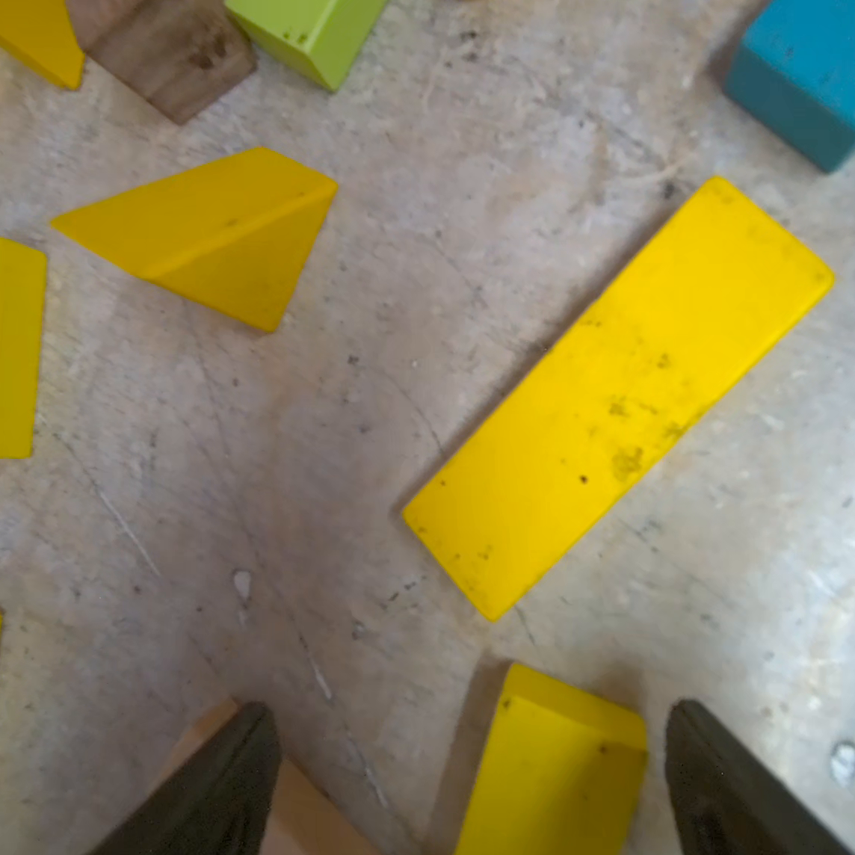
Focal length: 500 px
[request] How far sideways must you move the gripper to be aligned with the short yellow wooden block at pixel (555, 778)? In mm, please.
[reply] 17 millimetres right
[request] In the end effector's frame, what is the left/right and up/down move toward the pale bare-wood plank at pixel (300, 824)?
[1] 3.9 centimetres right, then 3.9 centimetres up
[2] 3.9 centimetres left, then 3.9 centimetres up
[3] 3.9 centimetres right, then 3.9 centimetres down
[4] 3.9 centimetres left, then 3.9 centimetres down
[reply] 4
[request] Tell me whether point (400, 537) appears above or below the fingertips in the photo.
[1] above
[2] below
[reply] 1
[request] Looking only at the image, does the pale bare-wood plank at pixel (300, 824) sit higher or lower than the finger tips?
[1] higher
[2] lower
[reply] 2
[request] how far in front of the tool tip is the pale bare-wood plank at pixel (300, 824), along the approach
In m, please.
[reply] 0.005 metres
